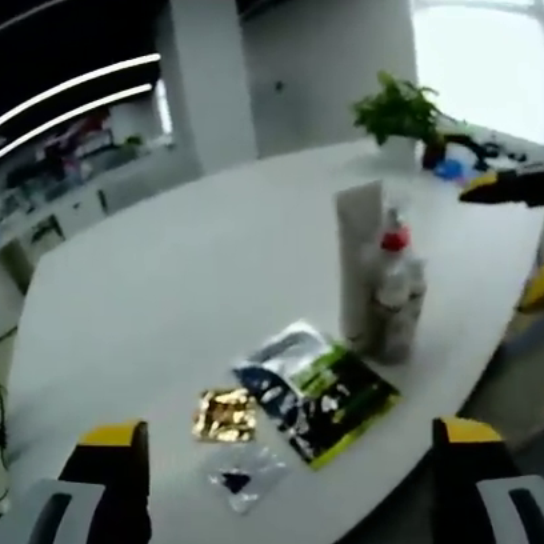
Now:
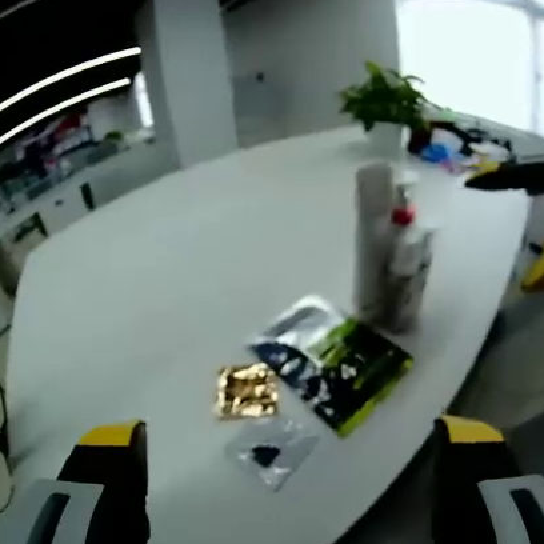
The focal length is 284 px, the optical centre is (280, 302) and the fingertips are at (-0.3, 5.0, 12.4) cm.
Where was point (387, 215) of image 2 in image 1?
[375, 240]
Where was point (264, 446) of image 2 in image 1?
[234, 473]
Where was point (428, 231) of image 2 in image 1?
[421, 258]
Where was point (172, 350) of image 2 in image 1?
[163, 367]
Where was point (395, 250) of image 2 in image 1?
[383, 277]
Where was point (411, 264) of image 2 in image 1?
[400, 293]
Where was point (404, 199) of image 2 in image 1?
[397, 223]
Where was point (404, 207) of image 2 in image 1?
[397, 231]
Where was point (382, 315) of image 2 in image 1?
[369, 346]
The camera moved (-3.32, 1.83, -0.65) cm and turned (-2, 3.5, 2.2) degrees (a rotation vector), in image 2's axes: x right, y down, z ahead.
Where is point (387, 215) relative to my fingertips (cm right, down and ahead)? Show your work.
Same point in image 1: (375, 240)
Lens distortion: too large to triangulate
Depth ≈ 23.8 cm
Right of the camera ≈ 9.8 cm
Down from the camera ≈ -8.0 cm
From the fingertips = (right, down, depth) - fingertips = (9.8, -8.0, 23.8) - (-0.3, 5.0, 12.4) = (10.1, -13.0, 11.4) cm
Would closing now pinch that exact spot? no
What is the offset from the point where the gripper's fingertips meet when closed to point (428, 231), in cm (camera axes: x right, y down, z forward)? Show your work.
Same point in image 1: (421, 258)
Lens distortion: too large to triangulate
Depth ≈ 24.4 cm
Right of the camera ≈ 14.5 cm
Down from the camera ≈ -7.0 cm
From the fingertips = (right, down, depth) - fingertips = (14.5, -7.0, 24.4) - (-0.3, 5.0, 12.4) = (14.8, -12.0, 12.0) cm
Would closing now pinch that exact spot? no
